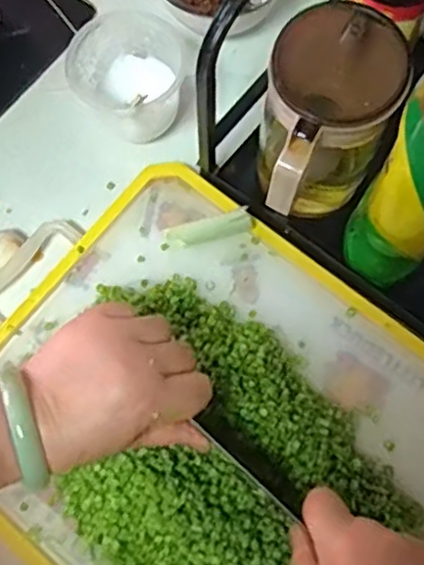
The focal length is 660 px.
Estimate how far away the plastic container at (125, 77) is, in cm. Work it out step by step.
Endpoints: (130, 9), (131, 143)
True size ≈ 10.8 cm
Size in pixels = √((131 - 130)² + (143 - 9)²) = 134 px
Distance = focal length · true size / size in pixels = 660 · 10.8 / 134 = 53.2 cm
